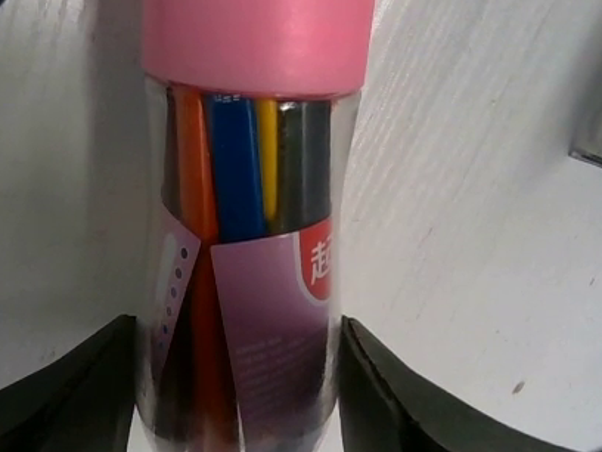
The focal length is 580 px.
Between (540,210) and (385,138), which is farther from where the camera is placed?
(540,210)

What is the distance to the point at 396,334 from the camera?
0.200m

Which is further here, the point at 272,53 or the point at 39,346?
the point at 39,346

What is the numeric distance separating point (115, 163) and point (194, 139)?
3.4 cm

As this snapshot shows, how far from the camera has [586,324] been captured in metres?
0.260

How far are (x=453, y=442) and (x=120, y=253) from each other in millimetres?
93

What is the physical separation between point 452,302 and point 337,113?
0.116 metres

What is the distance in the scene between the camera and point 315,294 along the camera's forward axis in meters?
0.120

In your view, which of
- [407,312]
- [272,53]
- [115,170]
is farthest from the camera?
[407,312]

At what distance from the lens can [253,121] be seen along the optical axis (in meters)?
0.101

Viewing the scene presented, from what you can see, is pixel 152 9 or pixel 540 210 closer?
pixel 152 9

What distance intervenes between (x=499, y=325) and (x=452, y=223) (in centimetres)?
6.2

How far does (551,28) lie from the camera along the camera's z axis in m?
0.174

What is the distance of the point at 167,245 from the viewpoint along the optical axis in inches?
4.43

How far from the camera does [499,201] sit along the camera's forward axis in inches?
7.70

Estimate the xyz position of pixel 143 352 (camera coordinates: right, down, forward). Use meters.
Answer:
(-0.035, 0.028, 0.127)

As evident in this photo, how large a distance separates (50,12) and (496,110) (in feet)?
0.411

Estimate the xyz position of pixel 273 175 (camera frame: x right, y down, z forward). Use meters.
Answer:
(-0.005, -0.009, 0.105)

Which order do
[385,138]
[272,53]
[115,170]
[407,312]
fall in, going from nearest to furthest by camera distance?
1. [272,53]
2. [115,170]
3. [385,138]
4. [407,312]

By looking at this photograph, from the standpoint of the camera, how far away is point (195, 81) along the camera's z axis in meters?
0.099

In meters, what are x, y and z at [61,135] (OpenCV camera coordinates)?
(-0.051, -0.019, 0.120)

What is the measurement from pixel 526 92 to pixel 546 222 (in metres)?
0.055

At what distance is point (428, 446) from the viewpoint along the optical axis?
0.070m
